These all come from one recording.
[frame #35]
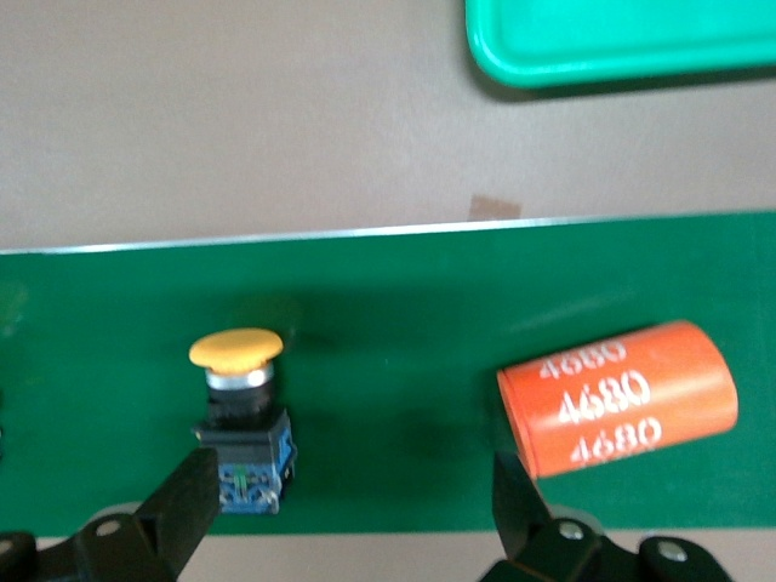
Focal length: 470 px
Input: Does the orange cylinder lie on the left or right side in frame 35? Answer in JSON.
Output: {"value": "right"}
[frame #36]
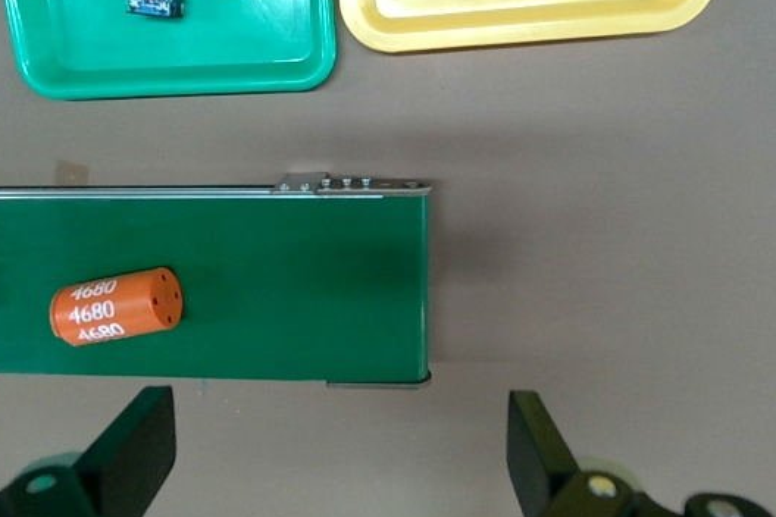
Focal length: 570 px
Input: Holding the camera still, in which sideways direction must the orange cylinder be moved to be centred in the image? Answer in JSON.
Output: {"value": "right"}
